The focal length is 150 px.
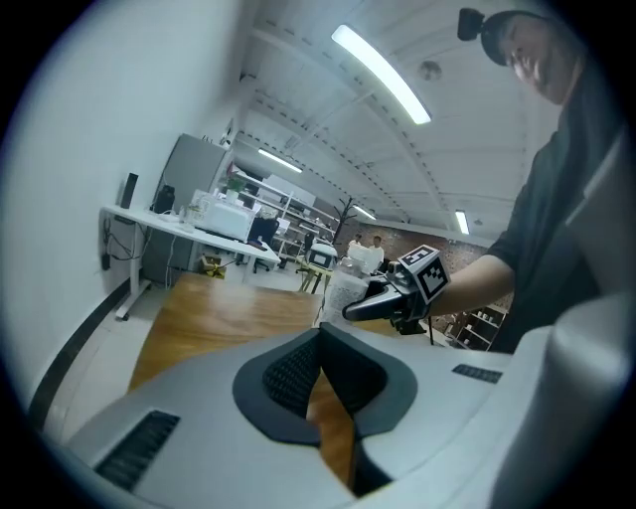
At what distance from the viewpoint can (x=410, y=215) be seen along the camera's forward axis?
14.329 feet

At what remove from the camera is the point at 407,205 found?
393.0 cm

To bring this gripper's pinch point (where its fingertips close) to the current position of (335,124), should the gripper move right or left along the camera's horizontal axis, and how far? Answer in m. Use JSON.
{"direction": "right", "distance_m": 0.254}

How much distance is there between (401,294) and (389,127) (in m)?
2.35

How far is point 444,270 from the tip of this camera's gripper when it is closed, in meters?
0.22

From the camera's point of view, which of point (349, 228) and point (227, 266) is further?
point (349, 228)

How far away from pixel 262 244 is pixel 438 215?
175.19 inches

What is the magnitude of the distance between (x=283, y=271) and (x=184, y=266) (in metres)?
2.21

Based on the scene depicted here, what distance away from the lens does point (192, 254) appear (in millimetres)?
1229

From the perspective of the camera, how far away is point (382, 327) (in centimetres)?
58.9

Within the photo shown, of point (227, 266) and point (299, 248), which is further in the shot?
point (299, 248)

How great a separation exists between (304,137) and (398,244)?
437.2 centimetres

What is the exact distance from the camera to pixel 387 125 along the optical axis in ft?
5.05

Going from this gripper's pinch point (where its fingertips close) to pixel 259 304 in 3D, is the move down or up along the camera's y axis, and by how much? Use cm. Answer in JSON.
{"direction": "down", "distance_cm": 11.0}

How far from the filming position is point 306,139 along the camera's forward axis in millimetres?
2453

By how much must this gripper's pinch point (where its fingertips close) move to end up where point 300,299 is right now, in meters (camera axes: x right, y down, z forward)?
(-0.087, 0.137, 0.490)

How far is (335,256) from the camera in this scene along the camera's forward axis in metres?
1.63

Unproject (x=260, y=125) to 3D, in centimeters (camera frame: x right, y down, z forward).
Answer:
(-129.2, -280.5, 258.2)

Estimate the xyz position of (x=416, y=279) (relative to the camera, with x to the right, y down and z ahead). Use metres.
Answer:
(0.145, 0.039, 0.201)

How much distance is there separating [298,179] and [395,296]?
4.75m

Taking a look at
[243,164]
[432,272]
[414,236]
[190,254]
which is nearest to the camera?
[432,272]

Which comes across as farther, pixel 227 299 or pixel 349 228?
pixel 349 228

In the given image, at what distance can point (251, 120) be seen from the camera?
2.44m

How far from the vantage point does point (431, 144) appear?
1.62 metres

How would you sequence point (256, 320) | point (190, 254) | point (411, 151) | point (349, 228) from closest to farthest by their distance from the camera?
point (256, 320) < point (190, 254) < point (411, 151) < point (349, 228)

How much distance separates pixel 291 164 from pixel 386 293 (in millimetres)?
3930

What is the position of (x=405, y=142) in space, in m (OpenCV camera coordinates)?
(1.289, -1.665, 1.769)
